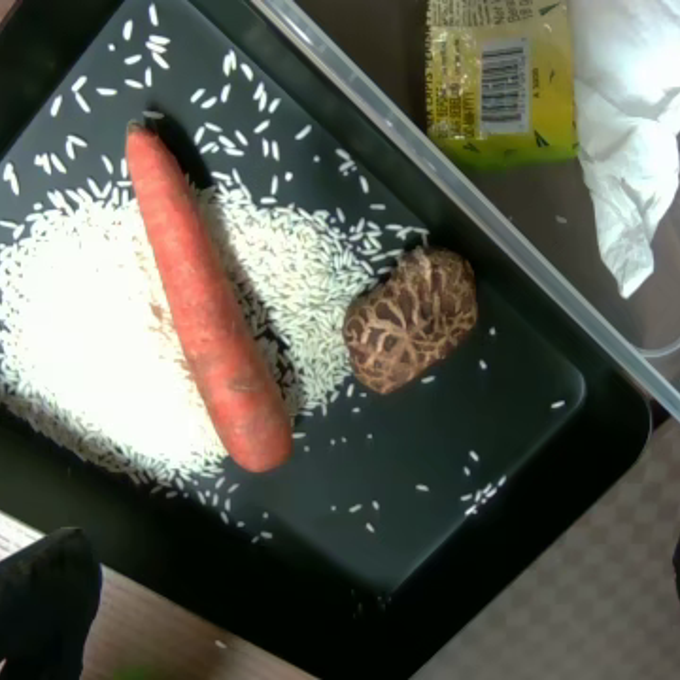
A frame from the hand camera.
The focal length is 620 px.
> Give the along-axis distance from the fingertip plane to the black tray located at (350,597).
5.9 inches in the pointing direction.
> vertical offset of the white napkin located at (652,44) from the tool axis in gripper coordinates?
It's 2.8 inches up in the gripper's frame.
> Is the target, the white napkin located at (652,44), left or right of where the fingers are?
Right, no doubt.
